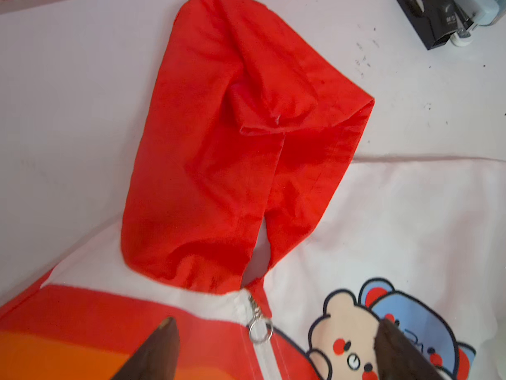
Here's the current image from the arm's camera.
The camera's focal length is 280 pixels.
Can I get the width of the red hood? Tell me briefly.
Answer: Just about 180 mm.
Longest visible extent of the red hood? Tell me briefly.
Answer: Estimated 264 mm.
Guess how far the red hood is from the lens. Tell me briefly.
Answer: The red hood sits about 251 mm away.
